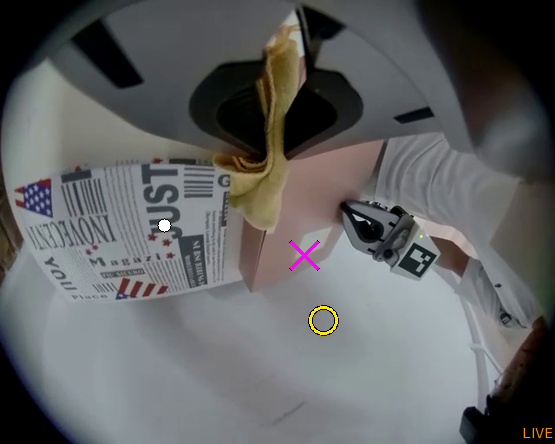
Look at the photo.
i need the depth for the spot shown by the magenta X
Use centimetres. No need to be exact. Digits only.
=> 24
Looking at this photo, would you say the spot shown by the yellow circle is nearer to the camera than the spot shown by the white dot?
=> Nope.
